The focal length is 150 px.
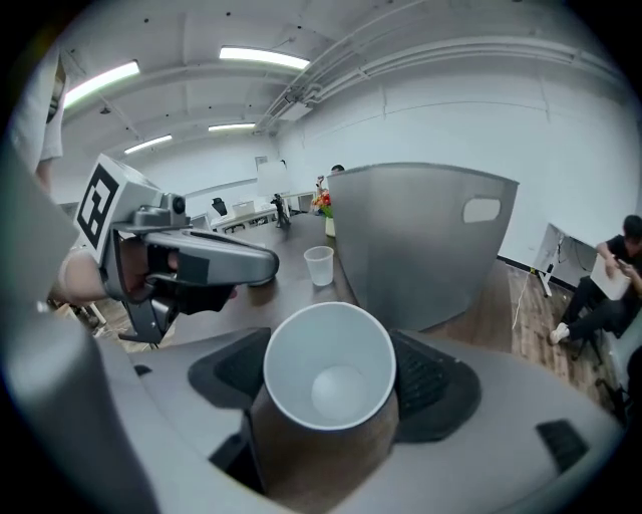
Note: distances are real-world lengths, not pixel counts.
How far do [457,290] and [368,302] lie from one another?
0.431 feet

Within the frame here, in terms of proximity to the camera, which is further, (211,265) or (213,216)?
(213,216)

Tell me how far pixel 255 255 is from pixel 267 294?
0.881ft

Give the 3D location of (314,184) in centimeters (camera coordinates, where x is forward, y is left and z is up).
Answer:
(396.7, 40.2, 201.8)

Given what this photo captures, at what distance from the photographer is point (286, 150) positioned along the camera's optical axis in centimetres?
434.7

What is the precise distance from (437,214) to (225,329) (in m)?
0.377

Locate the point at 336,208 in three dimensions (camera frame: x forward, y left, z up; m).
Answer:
(0.321, -0.017, 0.105)

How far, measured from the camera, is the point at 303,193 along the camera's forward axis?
3.953m

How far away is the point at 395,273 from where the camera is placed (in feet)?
0.484

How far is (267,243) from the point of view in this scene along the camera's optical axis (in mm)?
644

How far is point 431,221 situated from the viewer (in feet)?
0.368

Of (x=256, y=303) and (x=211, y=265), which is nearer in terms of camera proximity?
(x=211, y=265)

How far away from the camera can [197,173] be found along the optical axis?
3372mm

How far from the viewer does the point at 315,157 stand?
3.546 metres

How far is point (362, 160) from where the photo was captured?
2655 millimetres

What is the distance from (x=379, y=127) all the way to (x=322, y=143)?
5.202 feet

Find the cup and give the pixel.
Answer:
(328, 373)

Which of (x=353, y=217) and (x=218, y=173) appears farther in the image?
(x=218, y=173)
